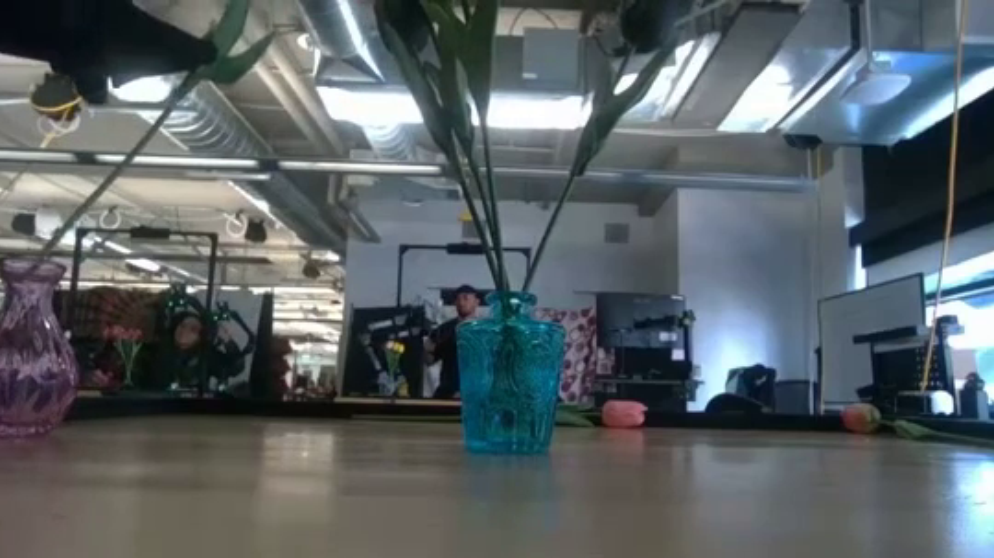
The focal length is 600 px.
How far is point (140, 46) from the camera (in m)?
0.432
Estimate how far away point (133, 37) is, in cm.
43.3
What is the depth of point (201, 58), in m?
0.461
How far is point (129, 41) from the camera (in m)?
0.431
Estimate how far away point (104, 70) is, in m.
0.457
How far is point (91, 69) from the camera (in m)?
0.454
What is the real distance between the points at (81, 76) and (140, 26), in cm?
8.4
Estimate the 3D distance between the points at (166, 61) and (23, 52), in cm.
8.6
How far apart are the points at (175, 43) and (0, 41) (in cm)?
10.4
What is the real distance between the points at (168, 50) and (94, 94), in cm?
9.0
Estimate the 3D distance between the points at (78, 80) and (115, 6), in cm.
9.0
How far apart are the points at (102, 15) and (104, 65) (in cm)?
5.1
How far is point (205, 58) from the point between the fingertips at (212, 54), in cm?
1.1
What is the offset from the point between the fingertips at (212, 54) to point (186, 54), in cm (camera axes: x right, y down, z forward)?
-1.1, 0.8, -1.7
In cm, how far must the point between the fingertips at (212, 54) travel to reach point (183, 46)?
2.3
